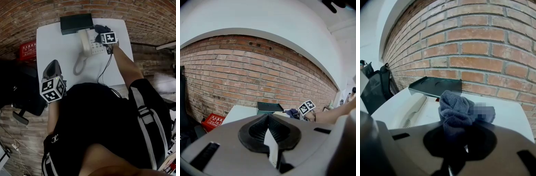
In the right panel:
### Camera distance of the bunched grey-blue cloth @ x=455, y=109?
About 8 cm from the camera.

### Could you estimate how far pixel x=408, y=87 is from the camera?
It's roughly 28 cm from the lens.

### please estimate depth for pixel x=412, y=98
That's 17 cm.

### Compare the depth of pixel x=458, y=112 and pixel x=466, y=51. Which is farther?
Pixel x=466, y=51 is more distant.

### Straight-line distance, pixel x=411, y=100 to the bunched grey-blue cloth @ x=455, y=109?
They're about 14 cm apart.

### From the camera's point of view, is pixel x=411, y=100 more than 10 cm away? Write 1 for yes and 0 for no.
1

